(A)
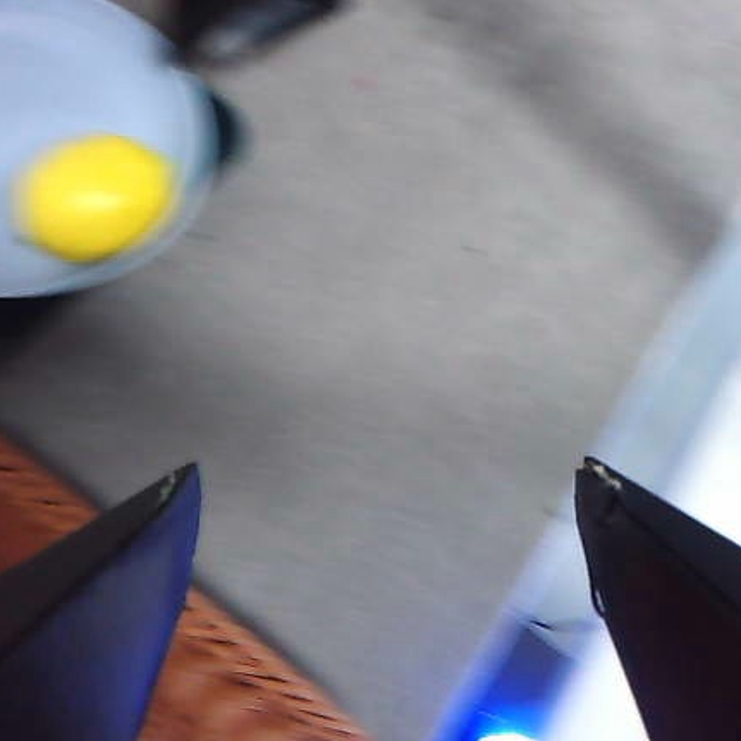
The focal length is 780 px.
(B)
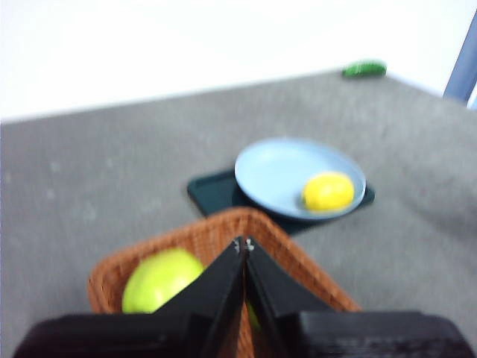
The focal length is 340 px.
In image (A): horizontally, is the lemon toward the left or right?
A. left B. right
A
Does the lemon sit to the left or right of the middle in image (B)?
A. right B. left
A
